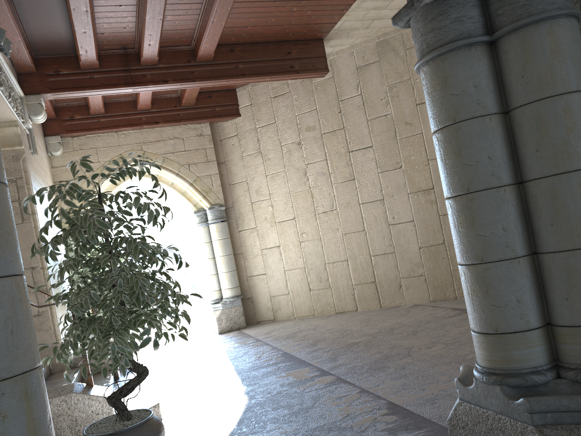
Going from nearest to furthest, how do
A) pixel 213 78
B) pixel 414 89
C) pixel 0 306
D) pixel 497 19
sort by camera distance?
pixel 0 306, pixel 497 19, pixel 213 78, pixel 414 89

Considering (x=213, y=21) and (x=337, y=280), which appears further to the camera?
(x=337, y=280)

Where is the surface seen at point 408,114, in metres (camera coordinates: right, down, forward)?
(1.44, -1.53, 6.10)

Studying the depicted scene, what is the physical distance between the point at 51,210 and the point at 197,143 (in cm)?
480

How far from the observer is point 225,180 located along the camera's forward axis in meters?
7.30

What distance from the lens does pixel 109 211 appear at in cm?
258

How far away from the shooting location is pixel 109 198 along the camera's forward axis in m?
2.41

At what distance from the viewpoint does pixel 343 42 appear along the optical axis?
20.3 feet

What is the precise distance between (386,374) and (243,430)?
111cm

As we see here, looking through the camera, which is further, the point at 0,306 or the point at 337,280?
the point at 337,280

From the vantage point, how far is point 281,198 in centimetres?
693

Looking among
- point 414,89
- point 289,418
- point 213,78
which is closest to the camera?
point 289,418

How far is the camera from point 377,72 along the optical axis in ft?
20.4

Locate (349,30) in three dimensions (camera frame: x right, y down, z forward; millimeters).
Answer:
(692, -2461, 5865)

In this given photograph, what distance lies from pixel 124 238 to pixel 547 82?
5.96 ft

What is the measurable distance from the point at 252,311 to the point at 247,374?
3.01m

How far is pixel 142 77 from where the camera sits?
17.3ft

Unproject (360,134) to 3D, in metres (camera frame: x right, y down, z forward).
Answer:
(0.89, -1.36, 6.37)

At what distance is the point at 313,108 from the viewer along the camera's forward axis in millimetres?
6624

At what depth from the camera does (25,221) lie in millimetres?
4433

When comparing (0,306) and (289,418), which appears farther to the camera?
(289,418)

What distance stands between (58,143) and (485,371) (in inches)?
240

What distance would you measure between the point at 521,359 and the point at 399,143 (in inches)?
192
